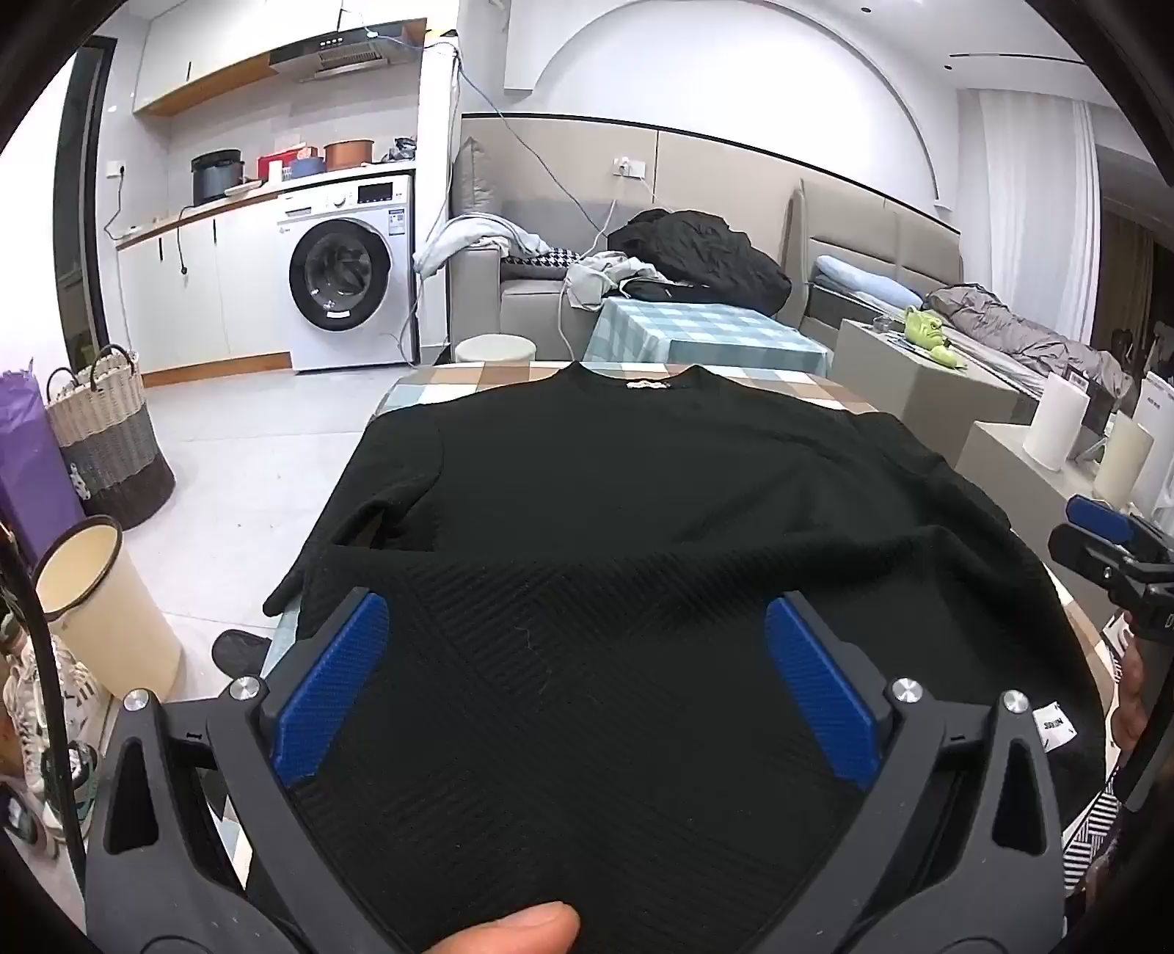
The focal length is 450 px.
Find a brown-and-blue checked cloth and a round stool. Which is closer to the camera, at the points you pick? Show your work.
Brown-and-blue checked cloth: at (830, 390), depth ≈ 87.5 cm
Round stool: at (496, 347), depth ≈ 179.9 cm
Compare the depths: 87.5 < 179.9
Answer: brown-and-blue checked cloth
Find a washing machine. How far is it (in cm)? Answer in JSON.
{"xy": [345, 276], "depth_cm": 193.0}
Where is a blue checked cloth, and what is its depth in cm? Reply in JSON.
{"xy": [705, 331], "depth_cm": 145.3}
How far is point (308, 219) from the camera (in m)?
1.731
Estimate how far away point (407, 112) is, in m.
2.042
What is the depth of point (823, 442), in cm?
62.4
